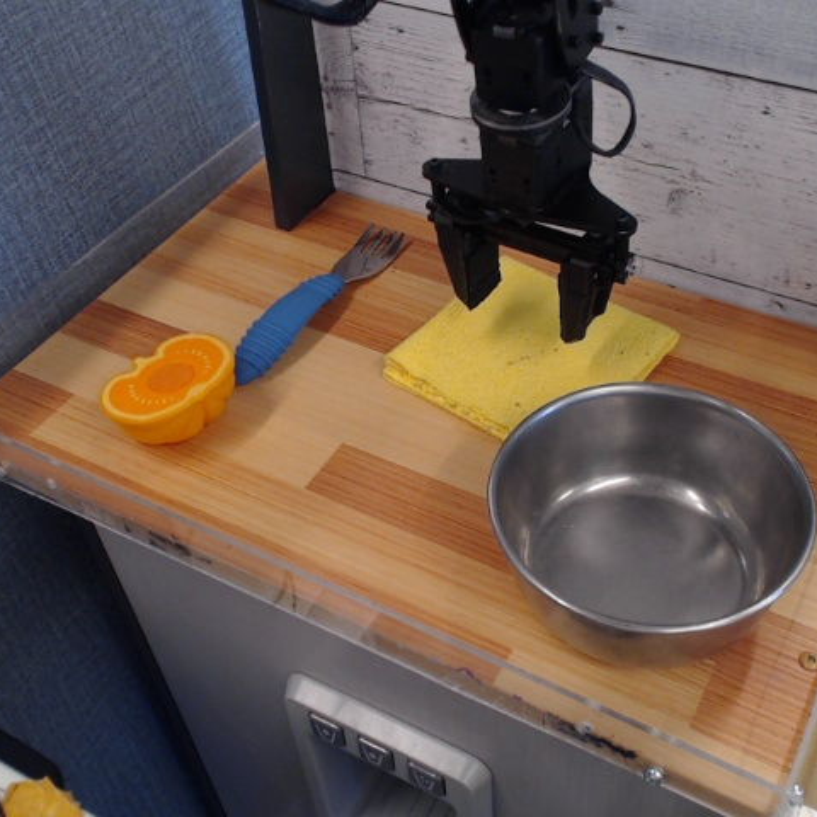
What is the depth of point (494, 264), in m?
0.502
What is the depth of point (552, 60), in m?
0.394
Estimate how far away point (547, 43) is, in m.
0.385
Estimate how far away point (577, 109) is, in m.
0.427
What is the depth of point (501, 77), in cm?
39.5
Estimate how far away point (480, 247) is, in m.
0.484
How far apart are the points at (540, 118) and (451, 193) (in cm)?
7.7
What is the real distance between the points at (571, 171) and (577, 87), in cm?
3.7
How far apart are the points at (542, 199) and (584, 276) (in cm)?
3.7
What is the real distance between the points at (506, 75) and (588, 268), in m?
0.086
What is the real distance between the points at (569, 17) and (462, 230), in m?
0.114
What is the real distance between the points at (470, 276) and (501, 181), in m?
0.065
